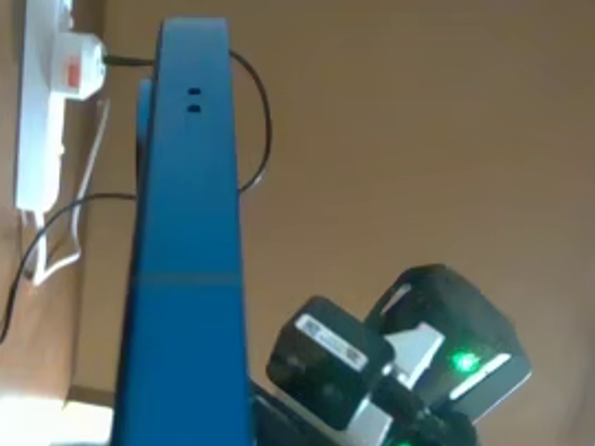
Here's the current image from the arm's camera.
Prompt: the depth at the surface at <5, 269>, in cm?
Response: 56.0 cm.

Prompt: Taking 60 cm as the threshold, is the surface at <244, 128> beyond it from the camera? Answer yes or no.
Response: Yes.

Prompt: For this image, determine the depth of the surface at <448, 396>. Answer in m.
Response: 0.366 m.

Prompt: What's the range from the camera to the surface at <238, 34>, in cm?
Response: 93.5 cm.

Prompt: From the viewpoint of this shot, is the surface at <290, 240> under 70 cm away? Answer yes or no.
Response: No.

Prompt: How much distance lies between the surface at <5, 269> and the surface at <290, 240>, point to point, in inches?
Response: 19.9 in.

